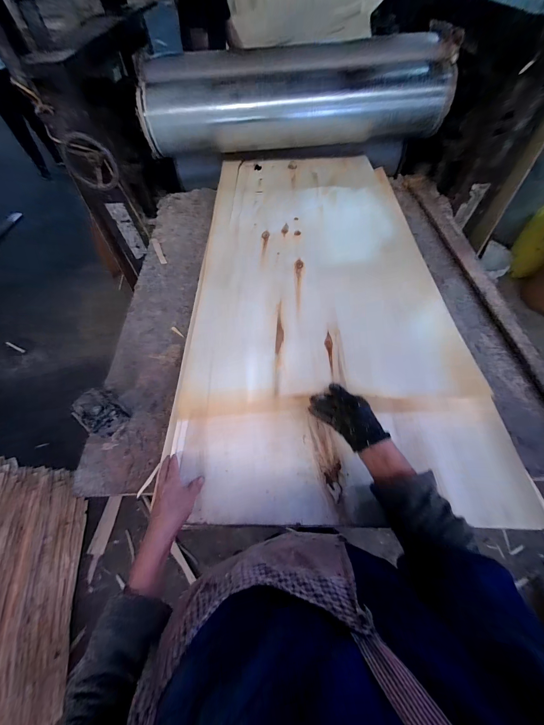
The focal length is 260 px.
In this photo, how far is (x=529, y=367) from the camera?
0.640 m

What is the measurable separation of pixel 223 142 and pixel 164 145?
220 millimetres

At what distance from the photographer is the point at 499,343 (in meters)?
0.693

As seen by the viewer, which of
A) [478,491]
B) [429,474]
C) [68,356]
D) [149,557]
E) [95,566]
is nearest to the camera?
[149,557]

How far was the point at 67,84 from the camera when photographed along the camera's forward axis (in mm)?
744

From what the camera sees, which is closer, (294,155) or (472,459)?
(472,459)

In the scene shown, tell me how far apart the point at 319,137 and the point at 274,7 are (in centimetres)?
163.8

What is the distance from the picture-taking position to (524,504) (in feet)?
1.397

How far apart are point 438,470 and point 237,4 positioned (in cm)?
296.0

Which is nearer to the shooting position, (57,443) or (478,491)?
(478,491)

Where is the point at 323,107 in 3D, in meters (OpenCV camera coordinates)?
(0.185, -0.914, 0.923)

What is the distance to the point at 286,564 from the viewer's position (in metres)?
0.308

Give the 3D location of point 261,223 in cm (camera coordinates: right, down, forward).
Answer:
(-3.6, -47.0, 87.3)

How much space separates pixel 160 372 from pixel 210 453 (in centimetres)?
31.0

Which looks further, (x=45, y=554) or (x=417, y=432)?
(x=45, y=554)

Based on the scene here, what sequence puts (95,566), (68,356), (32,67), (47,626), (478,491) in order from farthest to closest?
(68,356) → (95,566) → (47,626) → (32,67) → (478,491)

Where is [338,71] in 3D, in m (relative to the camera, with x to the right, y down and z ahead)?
(0.227, -0.996, 0.880)

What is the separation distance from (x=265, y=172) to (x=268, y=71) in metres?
0.289

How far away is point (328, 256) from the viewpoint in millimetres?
761

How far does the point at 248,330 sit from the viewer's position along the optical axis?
0.613m

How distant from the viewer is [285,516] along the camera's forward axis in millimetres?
448

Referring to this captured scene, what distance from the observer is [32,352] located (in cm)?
182.6

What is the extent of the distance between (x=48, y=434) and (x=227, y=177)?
1803 mm
